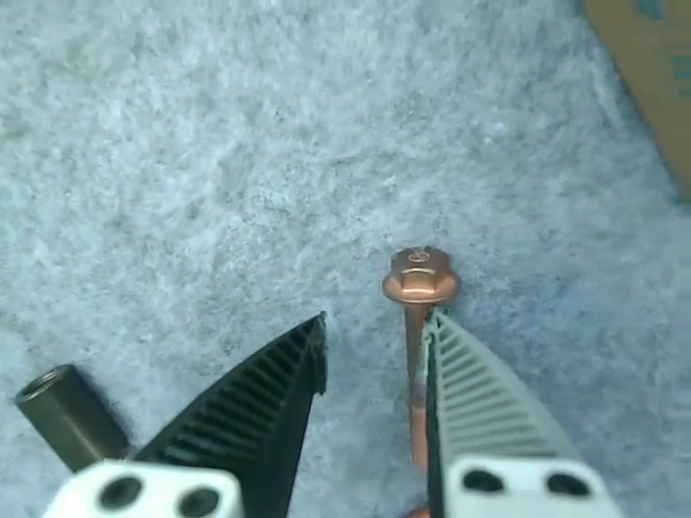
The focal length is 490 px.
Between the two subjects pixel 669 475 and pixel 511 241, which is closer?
pixel 511 241

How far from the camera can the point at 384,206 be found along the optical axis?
129mm

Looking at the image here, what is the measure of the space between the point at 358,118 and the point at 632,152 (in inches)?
2.67

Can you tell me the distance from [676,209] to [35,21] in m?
0.168

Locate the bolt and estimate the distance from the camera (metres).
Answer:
(420, 283), 0.123 metres

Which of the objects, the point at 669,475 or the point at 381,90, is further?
the point at 669,475

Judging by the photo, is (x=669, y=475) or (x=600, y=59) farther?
(x=669, y=475)

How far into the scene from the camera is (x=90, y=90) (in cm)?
12.4

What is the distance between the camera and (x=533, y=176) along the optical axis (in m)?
0.124

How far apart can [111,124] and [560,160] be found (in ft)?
0.377

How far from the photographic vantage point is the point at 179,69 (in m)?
0.121

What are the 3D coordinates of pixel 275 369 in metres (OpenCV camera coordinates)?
(-0.016, 0.025, 0.109)

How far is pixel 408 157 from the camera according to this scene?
12.4cm

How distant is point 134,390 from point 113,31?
0.104 meters

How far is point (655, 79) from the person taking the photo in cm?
10.0

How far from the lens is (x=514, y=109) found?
4.67 inches

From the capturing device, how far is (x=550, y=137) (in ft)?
0.395

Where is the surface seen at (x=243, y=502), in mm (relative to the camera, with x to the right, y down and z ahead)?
(-15, 37, 73)
